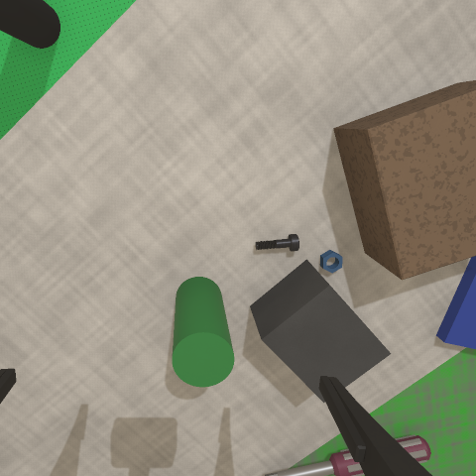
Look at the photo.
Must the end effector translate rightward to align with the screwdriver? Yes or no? Yes
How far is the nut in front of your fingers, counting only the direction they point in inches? Roughly 5.7 inches ahead of the tips.
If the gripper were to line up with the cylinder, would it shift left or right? Pretty sure it's right.
